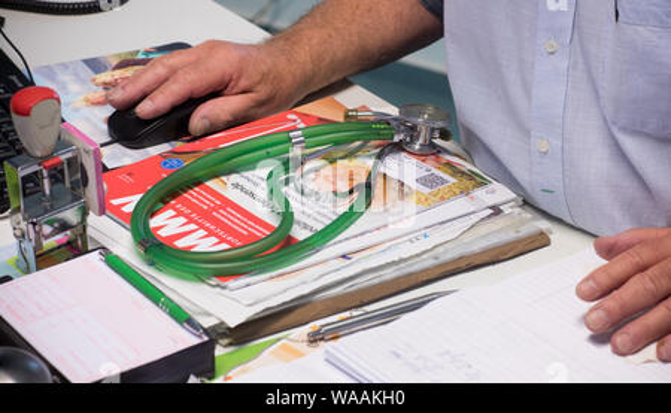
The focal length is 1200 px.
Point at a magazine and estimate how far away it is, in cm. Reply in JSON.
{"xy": [307, 191], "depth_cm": 100.5}
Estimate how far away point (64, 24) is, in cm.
130.7
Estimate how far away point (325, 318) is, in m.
0.90
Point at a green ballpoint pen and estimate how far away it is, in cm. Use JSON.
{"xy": [152, 292], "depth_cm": 85.8}
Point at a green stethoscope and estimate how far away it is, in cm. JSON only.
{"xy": [287, 146], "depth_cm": 102.9}
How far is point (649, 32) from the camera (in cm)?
96.9
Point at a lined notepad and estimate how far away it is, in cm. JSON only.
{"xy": [495, 337], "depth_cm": 86.2}
